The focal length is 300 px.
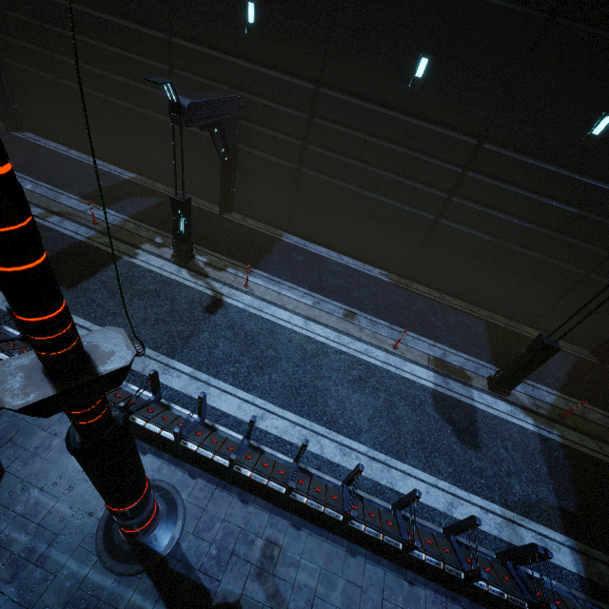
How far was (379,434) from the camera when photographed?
8125mm

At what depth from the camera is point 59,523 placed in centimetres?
543

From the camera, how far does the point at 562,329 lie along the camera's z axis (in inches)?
526

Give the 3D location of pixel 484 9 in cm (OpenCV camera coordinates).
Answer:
(503, -821, 849)

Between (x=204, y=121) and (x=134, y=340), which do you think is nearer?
(x=134, y=340)

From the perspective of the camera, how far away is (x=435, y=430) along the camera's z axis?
28.3 feet

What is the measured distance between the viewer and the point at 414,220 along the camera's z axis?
12422mm

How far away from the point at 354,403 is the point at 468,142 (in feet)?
31.1

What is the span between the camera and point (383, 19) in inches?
370

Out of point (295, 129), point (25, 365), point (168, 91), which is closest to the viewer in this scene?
point (25, 365)

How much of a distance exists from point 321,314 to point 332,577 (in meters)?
7.11

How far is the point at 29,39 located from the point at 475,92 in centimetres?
1824

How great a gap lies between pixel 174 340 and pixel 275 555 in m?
5.76

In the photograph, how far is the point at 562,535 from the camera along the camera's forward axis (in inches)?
288

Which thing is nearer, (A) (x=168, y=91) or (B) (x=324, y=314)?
(A) (x=168, y=91)

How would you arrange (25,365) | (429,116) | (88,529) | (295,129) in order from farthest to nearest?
(295,129) → (429,116) → (88,529) → (25,365)

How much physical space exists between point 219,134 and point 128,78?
17.7 ft

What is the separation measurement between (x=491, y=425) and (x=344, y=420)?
4699mm

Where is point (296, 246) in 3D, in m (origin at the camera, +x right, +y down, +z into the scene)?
(-0.37, -2.65, 14.00)

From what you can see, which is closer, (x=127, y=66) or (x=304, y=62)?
(x=304, y=62)

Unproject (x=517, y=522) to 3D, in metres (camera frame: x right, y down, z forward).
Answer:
(5.09, 5.22, 7.29)

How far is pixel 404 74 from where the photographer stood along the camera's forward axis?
10008mm

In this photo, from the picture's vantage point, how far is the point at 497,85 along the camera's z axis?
9.46 metres
